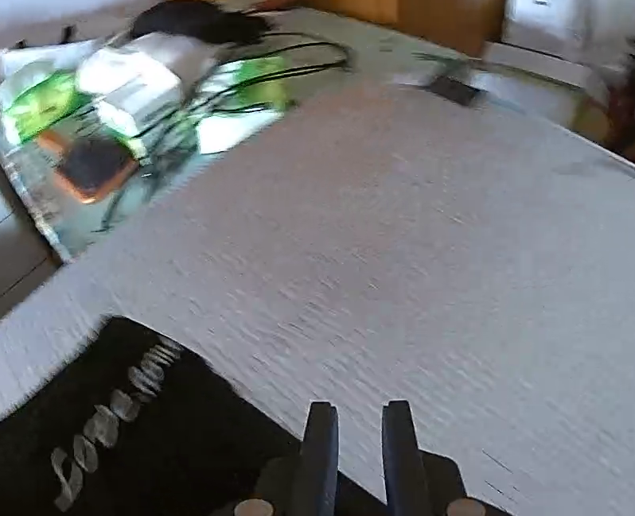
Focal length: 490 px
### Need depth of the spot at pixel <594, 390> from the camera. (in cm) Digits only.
19.3

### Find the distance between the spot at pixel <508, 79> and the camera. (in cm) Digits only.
91.5

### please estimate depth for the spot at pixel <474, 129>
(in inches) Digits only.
12.9

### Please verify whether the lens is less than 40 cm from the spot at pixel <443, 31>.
No.

